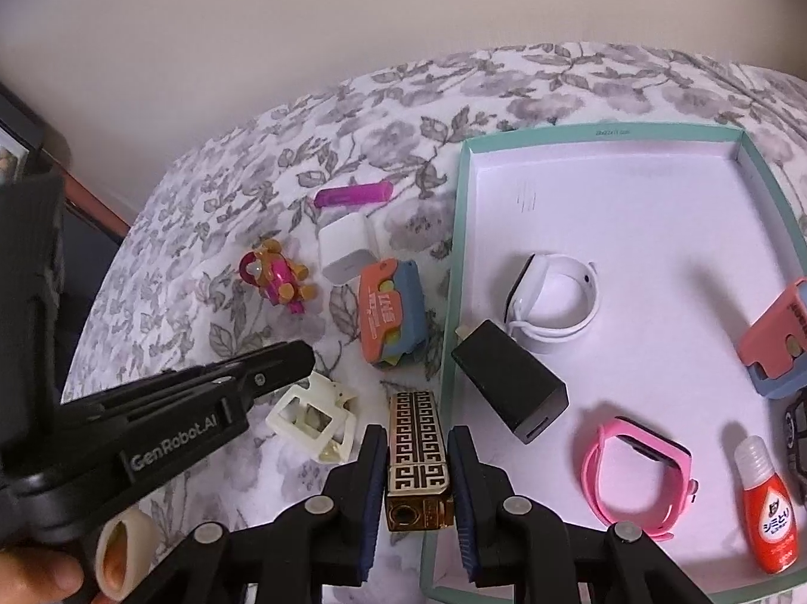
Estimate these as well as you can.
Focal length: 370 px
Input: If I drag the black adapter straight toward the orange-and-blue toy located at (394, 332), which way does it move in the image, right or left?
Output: left
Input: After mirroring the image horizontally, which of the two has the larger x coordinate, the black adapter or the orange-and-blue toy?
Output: the orange-and-blue toy
